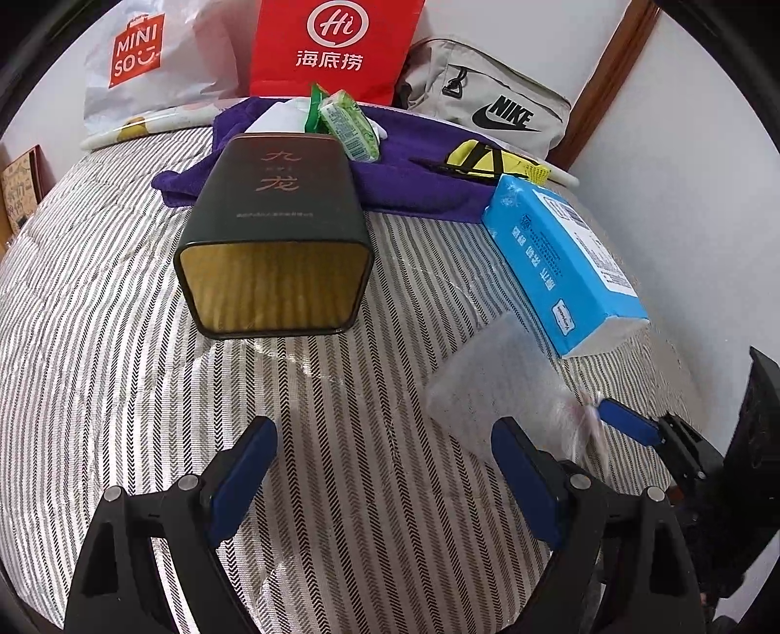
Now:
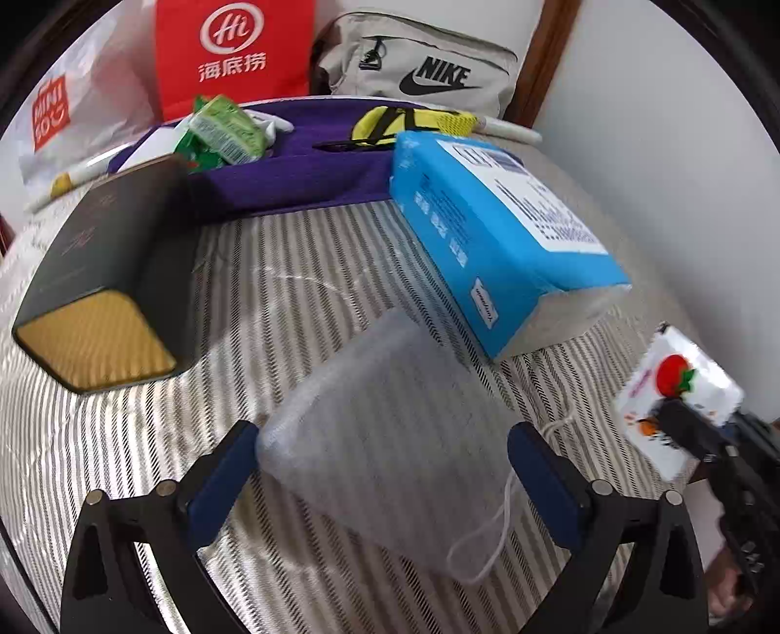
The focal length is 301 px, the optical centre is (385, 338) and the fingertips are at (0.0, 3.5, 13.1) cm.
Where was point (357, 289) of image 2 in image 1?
[474, 292]
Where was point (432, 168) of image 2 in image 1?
[534, 213]
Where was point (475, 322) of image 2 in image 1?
[551, 329]
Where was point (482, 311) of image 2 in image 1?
[561, 322]
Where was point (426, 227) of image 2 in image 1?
[518, 255]
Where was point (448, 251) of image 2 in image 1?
[537, 277]
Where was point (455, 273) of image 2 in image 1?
[539, 293]
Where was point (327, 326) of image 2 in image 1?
[461, 315]
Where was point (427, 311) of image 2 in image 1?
[520, 316]
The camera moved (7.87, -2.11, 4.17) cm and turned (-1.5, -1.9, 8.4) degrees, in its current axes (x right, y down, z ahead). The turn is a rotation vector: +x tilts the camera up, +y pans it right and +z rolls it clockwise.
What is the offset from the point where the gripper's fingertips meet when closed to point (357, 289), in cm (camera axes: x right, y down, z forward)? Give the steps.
Same point in image 1: (474, 292)
Lens distortion: small
Corrected for the turn = (474, 292) rotated by (1.5, 1.9, -8.4) degrees = (477, 270)
Parallax in x = 477 - 357 = 120 px
Pixels from centre = 477 - 385 = 92 px
Depth = (focal length * move right - pixels from centre * move ahead) / parallax = (301 * 7.87 - 92 * 4.17) / 120 = (2368.87 - 383.64) / 120 = 1985.23 / 120 = 16.5 cm
Right of the camera = (x - centre x) * depth / focal length = (357 - 385) * 16.5 / 301 = -1.5 cm
Down from the camera = (y - centre y) * depth / focal length = (289 - 338) * 16.5 / 301 = -2.7 cm
From the fingertips = (right, down, depth) - fingertips = (-1.5, -2.7, 16.5) - (0.0, 3.5, 13.1) = (-1.5, -6.2, 3.4) cm
Between the fingers? no
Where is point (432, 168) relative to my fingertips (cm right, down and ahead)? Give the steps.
Same point in image 1: (534, 213)
Lens distortion: too large to triangulate
Estimated depth ≈ 14.5 cm
Right of the camera ≈ 2.6 cm
Down from the camera ≈ -9.4 cm
From the fingertips = (right, down, depth) - fingertips = (2.6, -9.4, 14.5) - (0.0, 3.5, 13.1) = (2.6, -12.9, 1.4) cm
Between the fingers? no
